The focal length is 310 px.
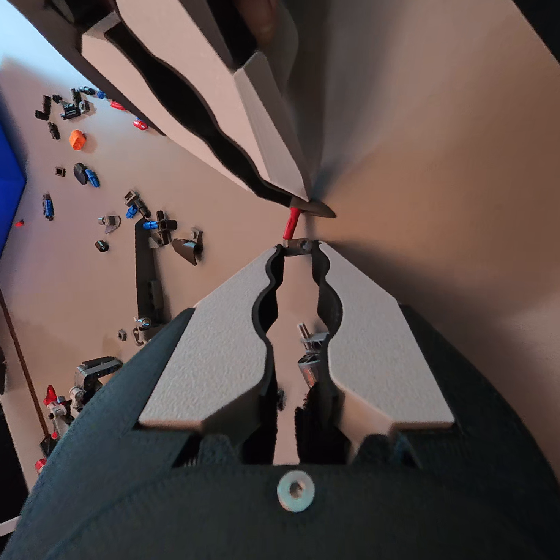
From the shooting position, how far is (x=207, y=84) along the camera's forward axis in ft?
0.342

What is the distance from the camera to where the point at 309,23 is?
142mm

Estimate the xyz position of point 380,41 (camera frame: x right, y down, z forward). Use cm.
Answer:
(4.3, -10.0, 12.5)

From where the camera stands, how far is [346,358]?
0.250ft

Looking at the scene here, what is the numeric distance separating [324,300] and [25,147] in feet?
1.328

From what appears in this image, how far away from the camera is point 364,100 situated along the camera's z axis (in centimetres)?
13.2

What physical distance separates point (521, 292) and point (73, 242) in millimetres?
355

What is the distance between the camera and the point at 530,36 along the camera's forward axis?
9.7cm

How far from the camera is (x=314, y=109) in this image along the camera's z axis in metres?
0.146

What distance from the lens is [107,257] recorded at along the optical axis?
0.911 feet

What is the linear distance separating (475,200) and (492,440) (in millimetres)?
89

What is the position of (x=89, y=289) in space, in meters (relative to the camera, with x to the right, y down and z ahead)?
(-0.181, 0.009, 0.305)

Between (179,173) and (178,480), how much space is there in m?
0.195

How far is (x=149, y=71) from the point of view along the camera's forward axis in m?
0.116

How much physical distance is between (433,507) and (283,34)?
0.154 m

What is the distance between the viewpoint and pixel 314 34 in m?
0.141

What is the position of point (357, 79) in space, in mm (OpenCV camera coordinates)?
(35, -89, 132)
